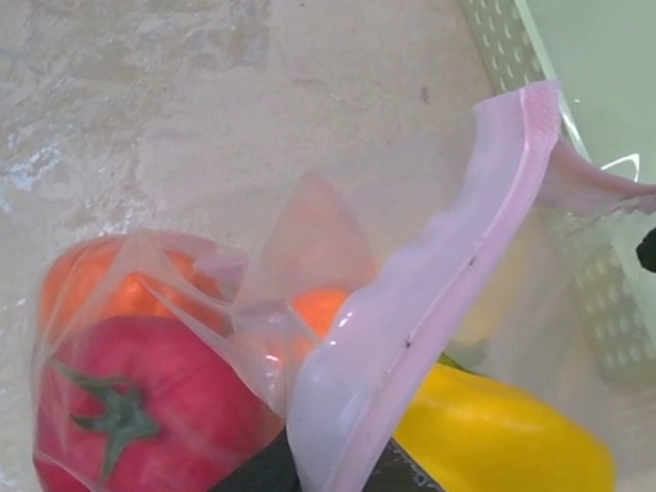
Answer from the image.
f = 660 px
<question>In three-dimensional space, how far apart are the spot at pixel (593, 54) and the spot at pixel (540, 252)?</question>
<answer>13.4 centimetres</answer>
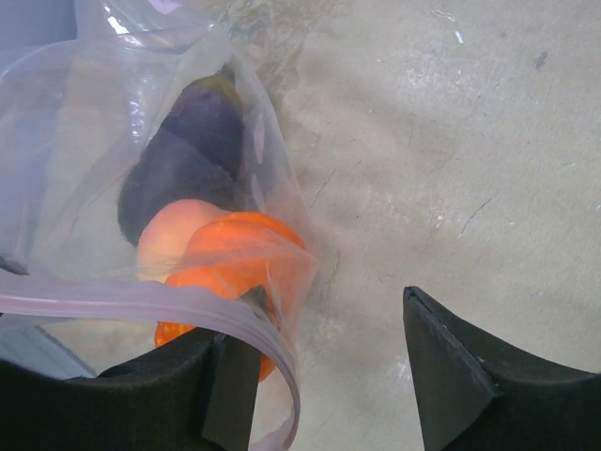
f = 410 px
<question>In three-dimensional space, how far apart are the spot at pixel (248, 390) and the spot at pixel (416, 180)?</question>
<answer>18.8 centimetres</answer>
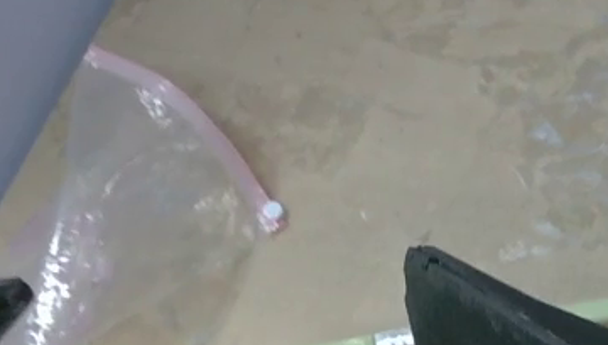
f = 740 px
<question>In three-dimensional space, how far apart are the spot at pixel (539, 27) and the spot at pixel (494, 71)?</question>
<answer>4.8 centimetres</answer>
